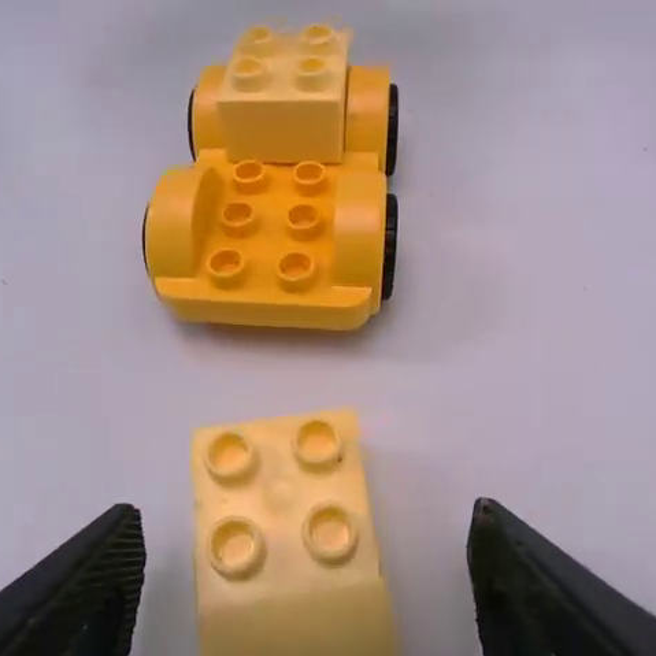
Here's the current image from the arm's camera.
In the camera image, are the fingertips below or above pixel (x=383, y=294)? The fingertips appear below pixel (x=383, y=294) in the camera image.
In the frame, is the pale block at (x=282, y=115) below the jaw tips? No.
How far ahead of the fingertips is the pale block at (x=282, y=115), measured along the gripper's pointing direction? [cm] The pale block at (x=282, y=115) is 7.7 cm ahead.
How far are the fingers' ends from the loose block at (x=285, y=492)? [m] It measures 0.008 m.
